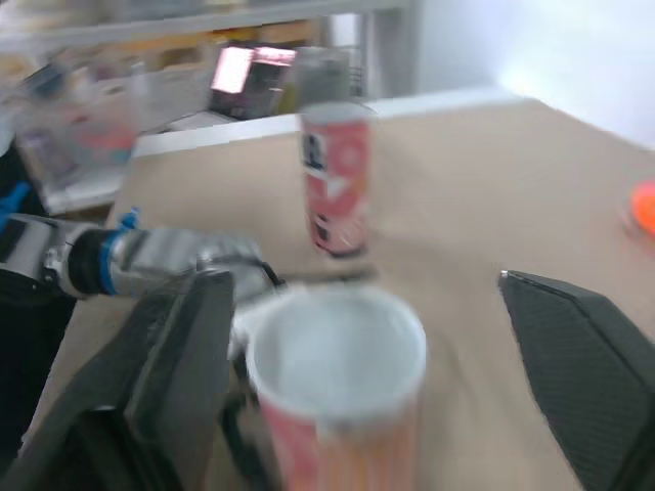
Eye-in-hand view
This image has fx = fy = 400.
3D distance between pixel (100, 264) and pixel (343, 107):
10.0 in
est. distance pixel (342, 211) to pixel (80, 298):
9.8 in
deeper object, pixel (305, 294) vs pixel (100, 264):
pixel (100, 264)
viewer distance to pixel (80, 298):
13.8 in
